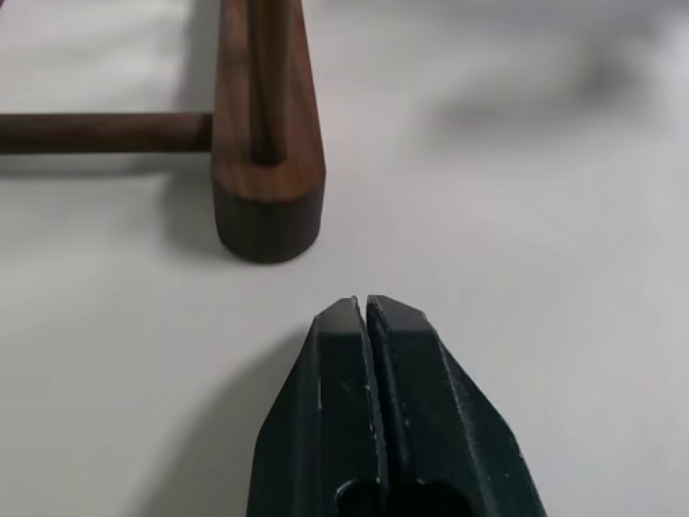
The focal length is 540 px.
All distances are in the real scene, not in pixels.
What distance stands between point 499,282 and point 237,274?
0.185 ft

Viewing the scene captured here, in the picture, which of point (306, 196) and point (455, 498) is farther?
point (306, 196)

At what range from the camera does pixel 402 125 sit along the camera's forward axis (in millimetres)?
144

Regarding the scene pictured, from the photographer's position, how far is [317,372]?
2.80 inches

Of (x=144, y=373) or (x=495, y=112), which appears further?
(x=495, y=112)

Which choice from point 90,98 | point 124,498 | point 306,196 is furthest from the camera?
point 90,98

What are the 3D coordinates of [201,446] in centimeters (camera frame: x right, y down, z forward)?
(-2.4, 3.2, 9.0)

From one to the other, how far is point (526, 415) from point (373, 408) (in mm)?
47

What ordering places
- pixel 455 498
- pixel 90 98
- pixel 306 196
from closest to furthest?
1. pixel 455 498
2. pixel 306 196
3. pixel 90 98

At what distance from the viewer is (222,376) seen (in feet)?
0.319

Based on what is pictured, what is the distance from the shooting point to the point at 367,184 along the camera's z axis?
0.131 metres

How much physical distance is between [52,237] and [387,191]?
75 mm

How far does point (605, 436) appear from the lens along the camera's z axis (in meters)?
0.100

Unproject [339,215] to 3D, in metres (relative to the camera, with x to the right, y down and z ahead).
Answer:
(-0.001, -0.010, 0.125)

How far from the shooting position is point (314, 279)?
0.112 metres

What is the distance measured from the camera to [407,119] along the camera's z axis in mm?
146

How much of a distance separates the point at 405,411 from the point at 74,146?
96 millimetres

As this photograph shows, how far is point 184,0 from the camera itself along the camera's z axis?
175 millimetres

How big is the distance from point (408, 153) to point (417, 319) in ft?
0.207

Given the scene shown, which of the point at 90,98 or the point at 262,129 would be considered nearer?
the point at 262,129

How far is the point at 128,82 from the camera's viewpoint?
14.6cm

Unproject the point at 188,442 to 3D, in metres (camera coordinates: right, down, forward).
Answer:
(-0.027, 0.031, 0.090)
